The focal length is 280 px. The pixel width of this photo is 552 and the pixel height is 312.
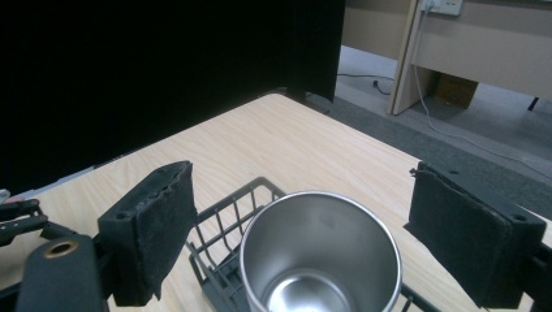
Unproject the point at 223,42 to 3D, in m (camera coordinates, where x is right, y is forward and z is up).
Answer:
(-0.159, 0.861, 0.347)

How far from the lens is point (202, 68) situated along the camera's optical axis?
2.759ft

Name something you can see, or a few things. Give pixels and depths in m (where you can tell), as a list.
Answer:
- black wire basket (227, 207)
- shiny steel cup (319, 254): 0.209 m

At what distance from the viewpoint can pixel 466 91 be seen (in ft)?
5.50

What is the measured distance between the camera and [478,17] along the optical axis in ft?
3.94

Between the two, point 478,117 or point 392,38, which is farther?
point 478,117

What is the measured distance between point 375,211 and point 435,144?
4.414 feet

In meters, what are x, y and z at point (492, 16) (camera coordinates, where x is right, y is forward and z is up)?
(0.903, 1.168, 0.581)

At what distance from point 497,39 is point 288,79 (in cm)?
90.7

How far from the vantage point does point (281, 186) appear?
40.7 centimetres

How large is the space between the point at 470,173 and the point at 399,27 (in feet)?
2.64

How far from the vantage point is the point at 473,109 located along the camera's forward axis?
5.687ft

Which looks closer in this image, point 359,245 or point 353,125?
point 359,245

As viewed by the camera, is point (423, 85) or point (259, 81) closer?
point (259, 81)

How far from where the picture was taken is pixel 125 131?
747 millimetres

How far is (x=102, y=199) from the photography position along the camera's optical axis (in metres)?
0.40

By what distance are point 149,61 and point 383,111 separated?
1.45 metres

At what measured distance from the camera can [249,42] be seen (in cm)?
93.8
